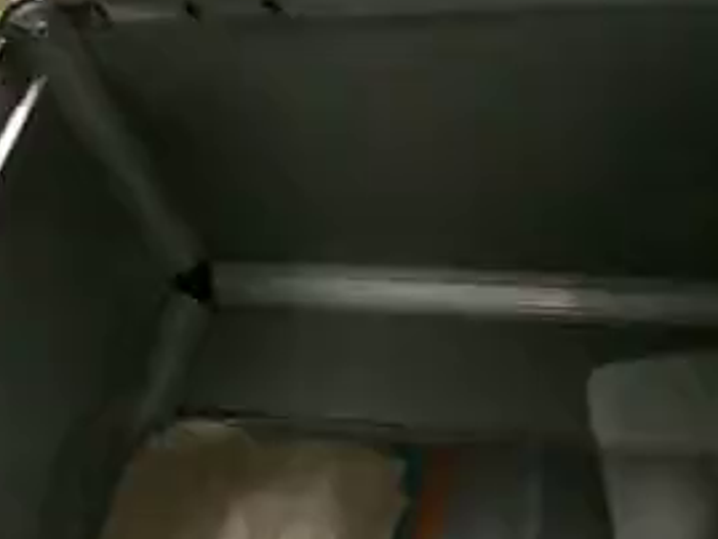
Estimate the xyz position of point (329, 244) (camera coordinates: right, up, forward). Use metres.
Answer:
(-0.009, 0.007, 0.319)

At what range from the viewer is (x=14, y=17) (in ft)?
0.868

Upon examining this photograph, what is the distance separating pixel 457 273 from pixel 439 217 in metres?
0.025

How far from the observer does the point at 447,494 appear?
0.281 metres

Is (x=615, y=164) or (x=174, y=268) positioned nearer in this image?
(x=615, y=164)

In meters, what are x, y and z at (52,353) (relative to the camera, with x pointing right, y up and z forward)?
(-0.080, -0.022, 0.271)

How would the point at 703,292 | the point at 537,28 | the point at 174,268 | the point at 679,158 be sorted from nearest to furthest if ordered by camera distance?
1. the point at 537,28
2. the point at 679,158
3. the point at 703,292
4. the point at 174,268

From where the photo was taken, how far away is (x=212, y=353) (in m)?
0.333

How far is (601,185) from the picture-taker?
272 millimetres

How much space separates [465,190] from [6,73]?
0.393 ft

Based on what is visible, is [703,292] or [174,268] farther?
[174,268]

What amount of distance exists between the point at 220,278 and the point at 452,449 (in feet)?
0.327

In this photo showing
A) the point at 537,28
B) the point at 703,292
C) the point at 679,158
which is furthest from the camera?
the point at 703,292

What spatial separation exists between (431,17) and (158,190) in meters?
0.107

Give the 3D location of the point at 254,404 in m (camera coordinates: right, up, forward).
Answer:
(-0.032, -0.042, 0.316)

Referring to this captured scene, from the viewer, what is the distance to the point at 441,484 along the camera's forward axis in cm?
28.4

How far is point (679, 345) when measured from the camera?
293 millimetres

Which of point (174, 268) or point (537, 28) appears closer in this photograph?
point (537, 28)

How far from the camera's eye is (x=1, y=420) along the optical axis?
0.820 feet

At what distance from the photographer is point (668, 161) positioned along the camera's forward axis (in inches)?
10.28

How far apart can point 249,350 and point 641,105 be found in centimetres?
14.5

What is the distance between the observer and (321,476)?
0.287 metres

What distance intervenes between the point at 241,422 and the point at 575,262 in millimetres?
110
